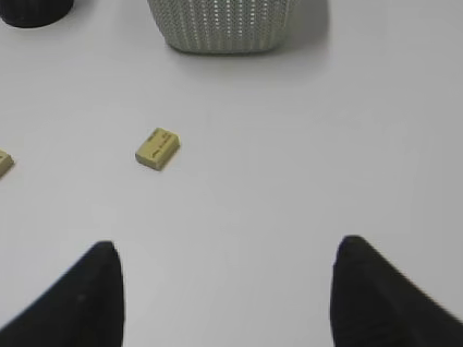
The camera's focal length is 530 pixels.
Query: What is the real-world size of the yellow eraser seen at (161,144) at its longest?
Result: 3.4 centimeters
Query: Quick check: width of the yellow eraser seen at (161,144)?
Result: 2.3 centimeters
